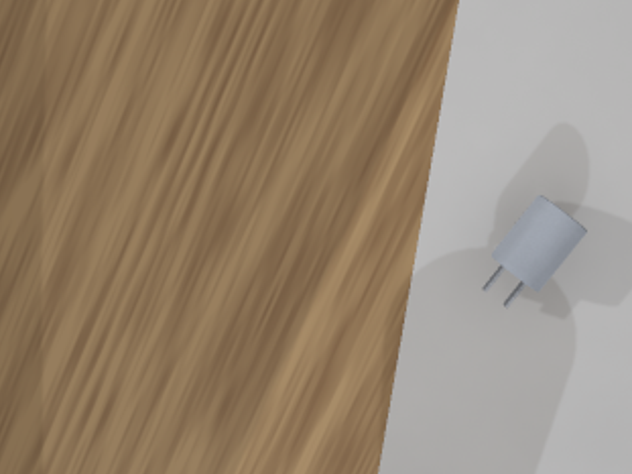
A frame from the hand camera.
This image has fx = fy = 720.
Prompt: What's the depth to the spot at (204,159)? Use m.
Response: 0.36 m

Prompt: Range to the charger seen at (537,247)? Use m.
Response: 0.32 m

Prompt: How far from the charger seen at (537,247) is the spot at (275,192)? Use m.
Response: 0.13 m

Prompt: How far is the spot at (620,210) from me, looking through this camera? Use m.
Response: 0.34 m

